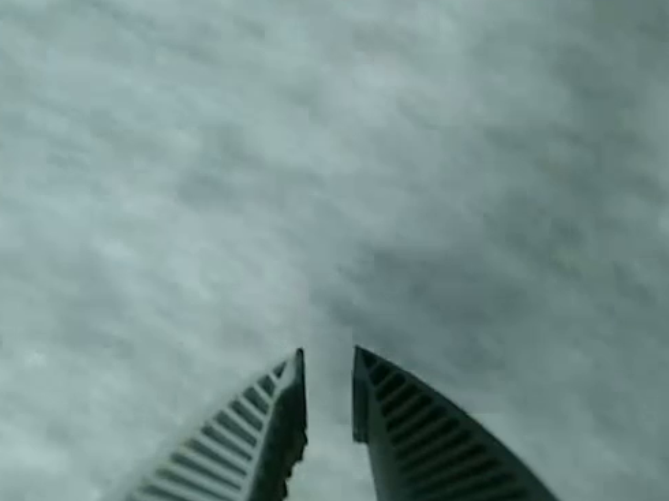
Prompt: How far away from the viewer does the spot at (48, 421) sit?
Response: I'd estimate 0.149 m.

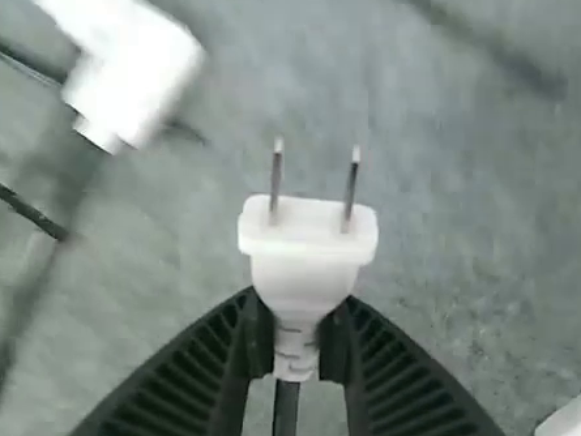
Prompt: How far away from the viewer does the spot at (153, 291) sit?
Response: I'd estimate 0.269 m.

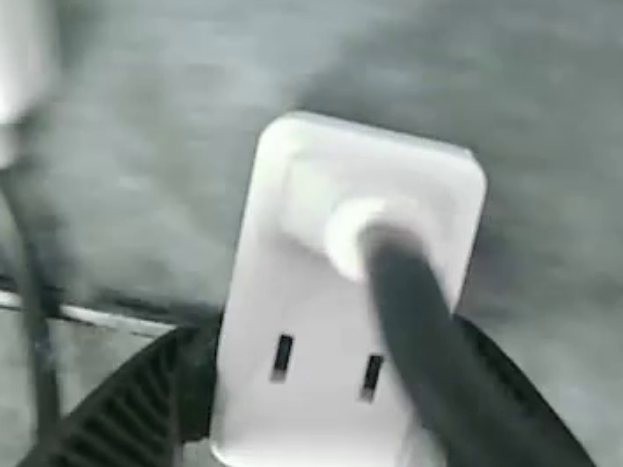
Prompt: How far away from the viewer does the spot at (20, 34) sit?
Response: I'd estimate 0.111 m.

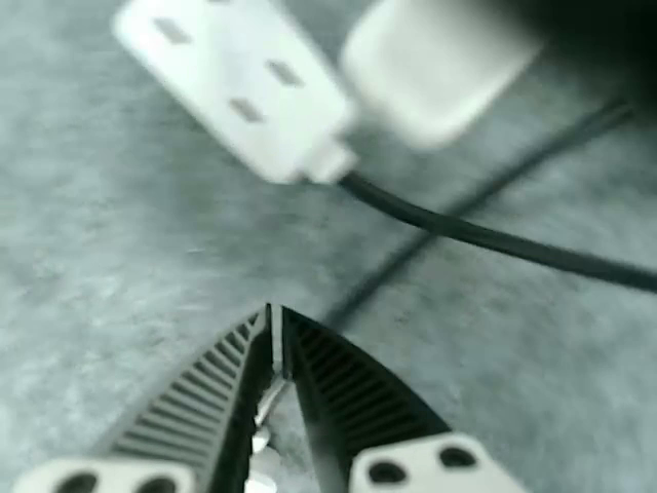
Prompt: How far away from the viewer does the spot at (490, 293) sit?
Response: I'd estimate 0.131 m.

